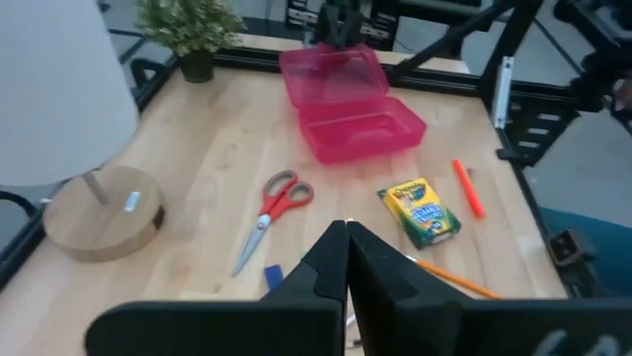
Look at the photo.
width of the yellow-green crayon box	10.3 cm.
